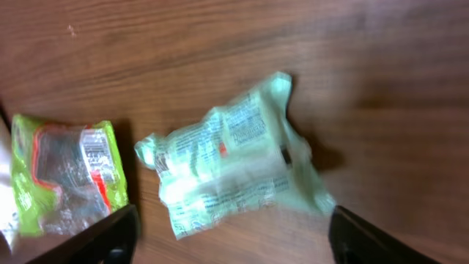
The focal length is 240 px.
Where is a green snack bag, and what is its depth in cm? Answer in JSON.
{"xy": [69, 183], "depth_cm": 22.4}
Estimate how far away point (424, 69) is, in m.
0.115
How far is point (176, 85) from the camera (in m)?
0.178
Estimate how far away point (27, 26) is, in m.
0.234
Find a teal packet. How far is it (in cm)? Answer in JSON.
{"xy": [230, 162], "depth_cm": 14.4}
